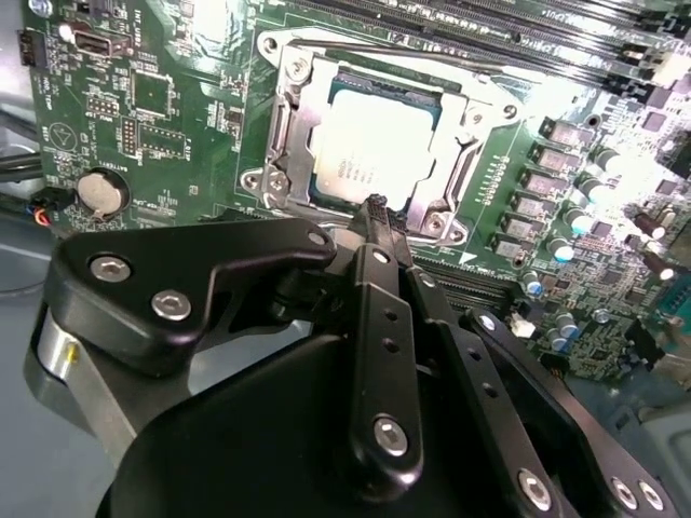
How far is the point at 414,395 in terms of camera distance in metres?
0.07

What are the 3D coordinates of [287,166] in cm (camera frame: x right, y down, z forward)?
(-2.3, -3.7, 17.6)

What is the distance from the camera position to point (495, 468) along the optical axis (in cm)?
6.6

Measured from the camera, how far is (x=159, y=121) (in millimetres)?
178

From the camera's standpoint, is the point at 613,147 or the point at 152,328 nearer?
the point at 152,328

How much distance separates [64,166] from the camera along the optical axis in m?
0.19

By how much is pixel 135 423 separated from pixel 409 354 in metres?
0.05

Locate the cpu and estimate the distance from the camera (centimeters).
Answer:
(378, 145), 16.7 centimeters

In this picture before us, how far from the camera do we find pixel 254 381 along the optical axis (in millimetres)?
71

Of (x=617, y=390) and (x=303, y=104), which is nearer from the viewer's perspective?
(x=303, y=104)

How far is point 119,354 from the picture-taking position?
69 millimetres

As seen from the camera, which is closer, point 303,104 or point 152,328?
point 152,328

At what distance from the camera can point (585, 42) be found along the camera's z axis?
5.79 inches

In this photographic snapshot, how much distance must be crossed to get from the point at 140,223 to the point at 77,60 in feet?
0.24

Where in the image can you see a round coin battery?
(98,193)

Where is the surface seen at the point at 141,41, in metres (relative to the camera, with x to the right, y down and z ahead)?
(-0.078, -0.083, 0.163)

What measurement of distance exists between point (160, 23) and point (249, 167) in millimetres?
62

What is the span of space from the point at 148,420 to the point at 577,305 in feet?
0.66

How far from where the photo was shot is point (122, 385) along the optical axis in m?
0.07

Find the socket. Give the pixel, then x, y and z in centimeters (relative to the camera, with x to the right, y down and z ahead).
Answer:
[283,130], at (-2.4, -5.0, 16.9)
